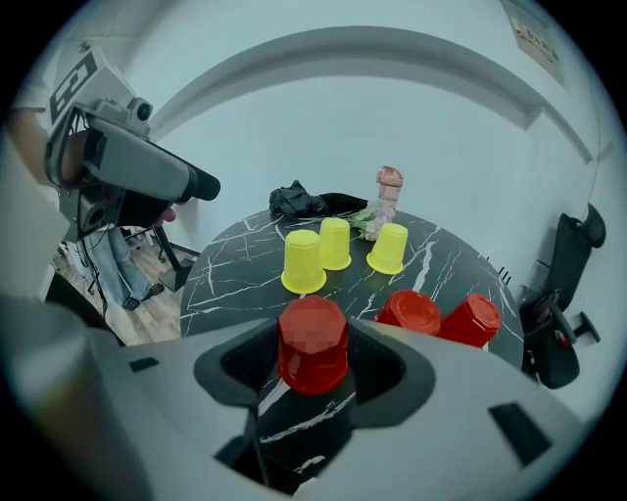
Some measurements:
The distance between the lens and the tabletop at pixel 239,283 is nine inches.
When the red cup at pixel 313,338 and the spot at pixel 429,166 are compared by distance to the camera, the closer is the red cup at pixel 313,338.
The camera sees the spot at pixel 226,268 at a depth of ten inches.
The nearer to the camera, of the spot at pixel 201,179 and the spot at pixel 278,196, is the spot at pixel 201,179.
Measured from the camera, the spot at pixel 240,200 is thirty-five inches away.
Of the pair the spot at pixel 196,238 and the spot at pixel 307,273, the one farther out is the spot at pixel 196,238.
